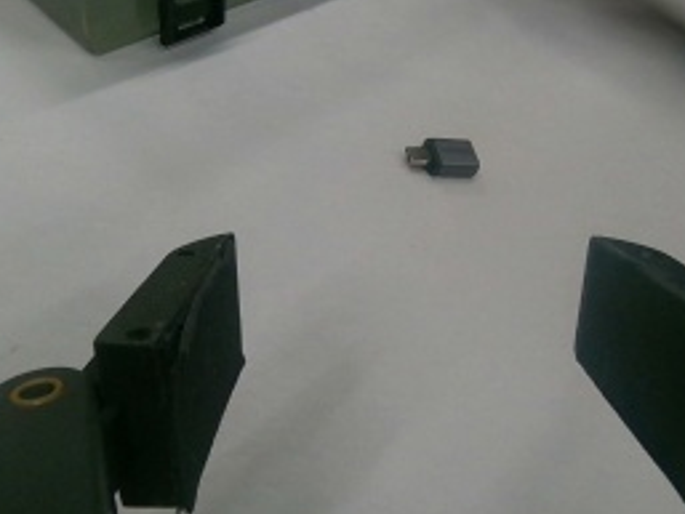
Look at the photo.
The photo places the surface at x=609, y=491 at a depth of 15.9 cm.
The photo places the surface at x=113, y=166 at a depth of 18.3 cm.
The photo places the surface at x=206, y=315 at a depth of 8.5 cm.
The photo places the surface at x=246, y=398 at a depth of 14.9 cm.
